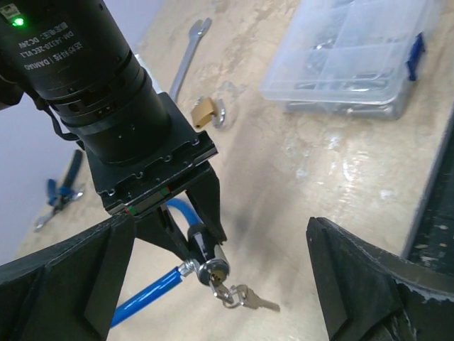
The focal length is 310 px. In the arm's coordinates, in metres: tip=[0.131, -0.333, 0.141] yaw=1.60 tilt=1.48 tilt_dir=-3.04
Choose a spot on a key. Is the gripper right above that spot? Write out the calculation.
Key: pixel (250, 301)
Spot straight below the gripper: (325, 282)
Gap right in the picture ≈ -0.042 m
Gap up in the picture ≈ -0.015 m
Picture right, in the arm's axes = (cos(yaw), sin(yaw)) = (cos(1.60), sin(1.60)) = (-0.029, 1.000)
Picture up, in the arm's axes = (-sin(yaw), cos(yaw)) = (-1.000, -0.029)
Move = gap right · picture right + gap up · picture up = -0.042 · (-0.029, 1.000) + (-0.015) · (-1.000, -0.029) = (0.016, -0.042) m
Goal = tip + move = (0.131, -0.333) + (0.016, -0.042) = (0.147, -0.375) m
Length of the move = √(0.016² + (-0.042)²) = 0.045 m
Lined up (within 0.02 m)? 0.045 ≥ 0.02, so no
